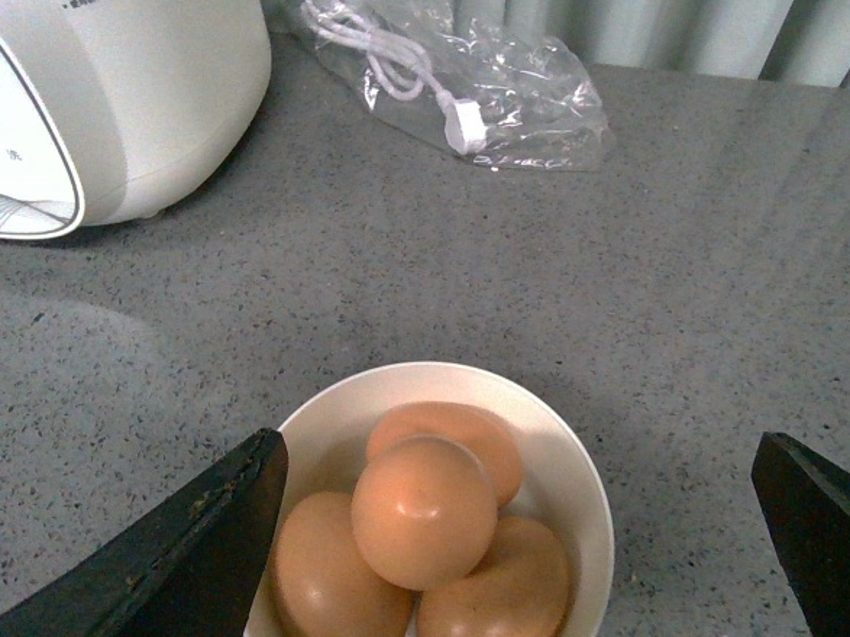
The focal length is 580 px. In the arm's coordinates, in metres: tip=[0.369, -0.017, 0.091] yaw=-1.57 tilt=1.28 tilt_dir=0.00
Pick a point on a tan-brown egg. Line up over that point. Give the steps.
Tan-brown egg: pixel (503, 611)
Going straight down, the gripper lands at: (482, 609)
Offset right in the picture ≈ 0.006 m
Offset up in the picture ≈ 0.000 m
Picture right, in the arm's axes = (cos(yaw), sin(yaw)) = (cos(-1.57), sin(-1.57)) = (0.001, -1.000)
Picture up, in the arm's axes = (-sin(yaw), cos(yaw)) = (1.000, 0.001)
Move = offset right × picture right + offset up × picture up = 0.006 × (0.001, -1.000) + 0.000 × (1.000, 0.001) = (0.000, -0.006) m
New position = tip + move = (0.369, -0.017) + (0.000, -0.006) = (0.369, -0.023) m
Length of the move = √(0.000² + (-0.006)²) = 0.006 m
Lined up before the move (within 0.02 m)? 0.006 < 0.02, so yes
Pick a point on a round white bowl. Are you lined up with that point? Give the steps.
Round white bowl: pixel (326, 433)
Going straight down, the gripper lands at: (482, 609)
Offset right in the picture ≈ -0.056 m
Offset up in the picture ≈ 0.059 m
Picture right, in the arm's axes = (cos(yaw), sin(yaw)) = (cos(-1.57), sin(-1.57)) = (0.001, -1.000)
Picture up, in the arm's axes = (-sin(yaw), cos(yaw)) = (1.000, 0.001)
Move = offset right × picture right + offset up × picture up = -0.056 × (0.001, -1.000) + 0.059 × (1.000, 0.001) = (0.059, 0.056) m
New position = tip + move = (0.369, -0.017) + (0.059, 0.056) = (0.428, 0.039) m
Length of the move = √(0.059² + 0.056²) = 0.081 m
Lined up (within 0.02 m)? 0.081 ≥ 0.02, so no
